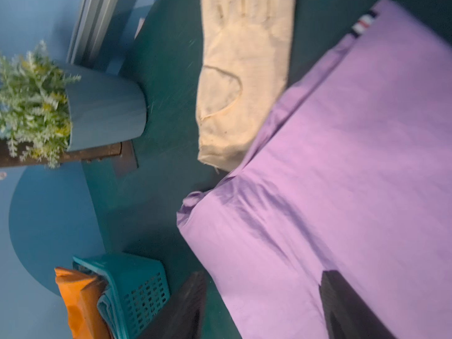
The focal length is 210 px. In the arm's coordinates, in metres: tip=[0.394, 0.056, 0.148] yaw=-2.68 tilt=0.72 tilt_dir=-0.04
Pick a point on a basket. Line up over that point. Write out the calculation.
Basket: at (134, 274)
Spot straight below the gripper: (335, 219)
Gap right in the image ~ -0.360 m
Gap up in the image ~ -0.180 m
Image right, in the arm's axes = (cos(yaw), sin(yaw)) = (cos(-2.68), sin(-2.68)) = (-0.895, -0.445)
Image up, in the arm's axes = (-sin(yaw), cos(yaw)) = (0.445, -0.895)
Move = gap right * image right + gap up * image up = -0.360 * (-0.895, -0.445) + (-0.180) * (0.445, -0.895) = (0.242, 0.321) m
Target = tip + move = (0.394, 0.056) + (0.242, 0.321) = (0.636, 0.377) m
Length of the move = sqrt(0.242**2 + 0.321**2) = 0.402 m
Lined up to begin with (within 0.02 m)? 0.402 >= 0.02, so no
